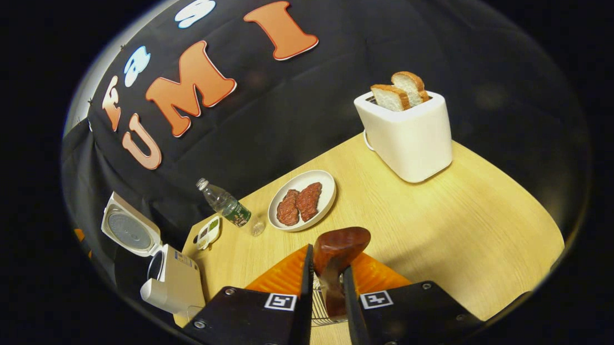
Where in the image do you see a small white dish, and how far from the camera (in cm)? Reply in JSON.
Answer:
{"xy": [209, 231], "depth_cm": 60.5}

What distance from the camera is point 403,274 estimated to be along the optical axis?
187 mm

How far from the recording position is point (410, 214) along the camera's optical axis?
26.1cm

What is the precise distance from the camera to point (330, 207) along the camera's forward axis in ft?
1.27

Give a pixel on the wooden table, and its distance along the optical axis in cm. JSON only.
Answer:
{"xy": [442, 225], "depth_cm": 20.5}

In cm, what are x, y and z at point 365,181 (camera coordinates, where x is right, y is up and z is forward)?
(13.5, -2.5, 39.2)

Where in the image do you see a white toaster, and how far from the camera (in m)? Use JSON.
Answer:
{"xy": [409, 134], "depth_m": 0.233}

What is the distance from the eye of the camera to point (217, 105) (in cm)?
55.1

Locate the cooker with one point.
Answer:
(173, 284)

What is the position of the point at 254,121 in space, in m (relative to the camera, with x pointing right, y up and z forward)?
(-0.195, 0.211, 0.611)

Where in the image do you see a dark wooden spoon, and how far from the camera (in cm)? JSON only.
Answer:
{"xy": [340, 245], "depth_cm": 9.3}

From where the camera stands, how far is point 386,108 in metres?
0.30

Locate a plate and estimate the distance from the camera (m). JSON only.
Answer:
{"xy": [326, 183], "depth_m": 0.449}

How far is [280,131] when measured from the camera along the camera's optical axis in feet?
2.11

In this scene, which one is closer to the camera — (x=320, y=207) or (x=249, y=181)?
(x=320, y=207)

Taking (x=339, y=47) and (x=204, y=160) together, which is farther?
(x=204, y=160)

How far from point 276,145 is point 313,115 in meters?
0.19

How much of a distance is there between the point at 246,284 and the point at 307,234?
211 mm

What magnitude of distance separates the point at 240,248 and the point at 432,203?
19.31 inches

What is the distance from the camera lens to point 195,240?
63.5cm

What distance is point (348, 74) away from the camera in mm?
526

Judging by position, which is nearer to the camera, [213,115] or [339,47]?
[339,47]

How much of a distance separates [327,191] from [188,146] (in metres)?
0.62
